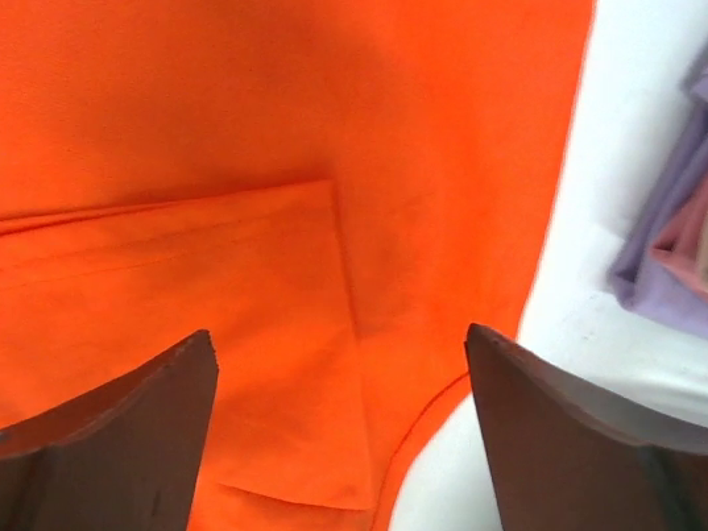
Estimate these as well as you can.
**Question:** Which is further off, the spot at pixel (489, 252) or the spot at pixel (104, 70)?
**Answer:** The spot at pixel (489, 252).

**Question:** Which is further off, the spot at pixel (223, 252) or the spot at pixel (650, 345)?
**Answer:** The spot at pixel (650, 345).

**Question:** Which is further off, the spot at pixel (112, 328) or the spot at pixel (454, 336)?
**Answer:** The spot at pixel (454, 336).

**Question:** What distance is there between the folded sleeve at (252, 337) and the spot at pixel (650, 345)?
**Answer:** 20.1 centimeters.

